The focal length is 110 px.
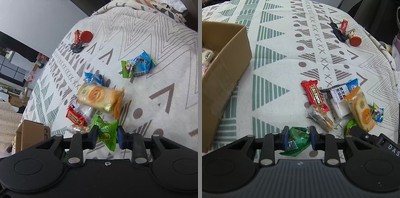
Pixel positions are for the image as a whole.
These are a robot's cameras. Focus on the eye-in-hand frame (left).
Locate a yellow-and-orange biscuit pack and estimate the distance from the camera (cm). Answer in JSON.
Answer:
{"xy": [98, 97], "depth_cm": 17.8}

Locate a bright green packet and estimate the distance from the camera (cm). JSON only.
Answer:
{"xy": [107, 131], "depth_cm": 12.7}

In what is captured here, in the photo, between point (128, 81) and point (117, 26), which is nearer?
point (128, 81)

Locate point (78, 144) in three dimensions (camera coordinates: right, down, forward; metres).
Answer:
(-0.015, 0.032, 0.076)

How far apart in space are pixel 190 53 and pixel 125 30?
0.160 m

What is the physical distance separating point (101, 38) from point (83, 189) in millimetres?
336

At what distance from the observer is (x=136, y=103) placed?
0.577 ft

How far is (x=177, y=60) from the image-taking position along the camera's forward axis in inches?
5.35

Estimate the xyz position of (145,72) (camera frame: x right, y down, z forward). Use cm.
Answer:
(7.7, -4.5, 17.4)

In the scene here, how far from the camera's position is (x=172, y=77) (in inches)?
5.59

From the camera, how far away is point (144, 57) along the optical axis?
0.549ft

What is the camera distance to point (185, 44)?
12.4 centimetres

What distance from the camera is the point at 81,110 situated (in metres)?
0.234

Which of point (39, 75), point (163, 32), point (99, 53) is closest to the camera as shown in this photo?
point (163, 32)

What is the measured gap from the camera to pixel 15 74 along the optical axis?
2622mm

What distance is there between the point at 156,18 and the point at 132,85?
14.8 centimetres

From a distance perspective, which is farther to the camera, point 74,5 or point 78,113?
point 74,5

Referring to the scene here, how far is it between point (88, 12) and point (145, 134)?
58.8 cm

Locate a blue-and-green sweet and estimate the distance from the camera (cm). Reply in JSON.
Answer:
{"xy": [138, 65], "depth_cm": 16.9}

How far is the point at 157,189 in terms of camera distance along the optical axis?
32 millimetres
